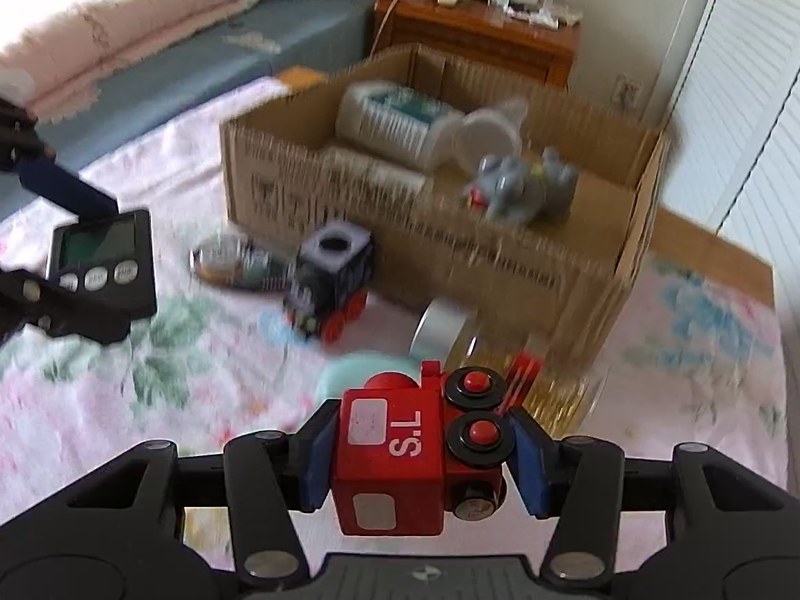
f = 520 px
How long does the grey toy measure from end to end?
7.7 centimetres

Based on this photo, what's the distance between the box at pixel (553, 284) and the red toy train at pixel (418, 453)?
15.0 centimetres

